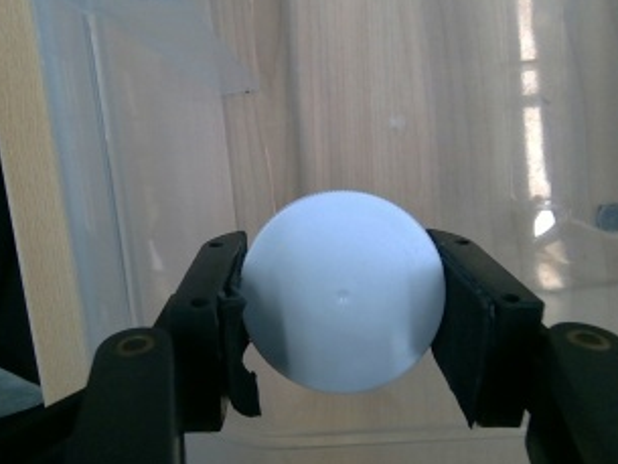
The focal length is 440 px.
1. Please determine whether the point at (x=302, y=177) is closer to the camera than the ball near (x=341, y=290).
No.
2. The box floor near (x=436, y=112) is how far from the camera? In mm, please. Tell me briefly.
171 mm, roughly.
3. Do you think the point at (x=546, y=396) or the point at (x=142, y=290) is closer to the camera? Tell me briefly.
the point at (x=546, y=396)
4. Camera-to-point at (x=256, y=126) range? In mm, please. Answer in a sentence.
The depth is 176 mm.
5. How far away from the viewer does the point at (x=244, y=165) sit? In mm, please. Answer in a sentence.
It's about 179 mm away.
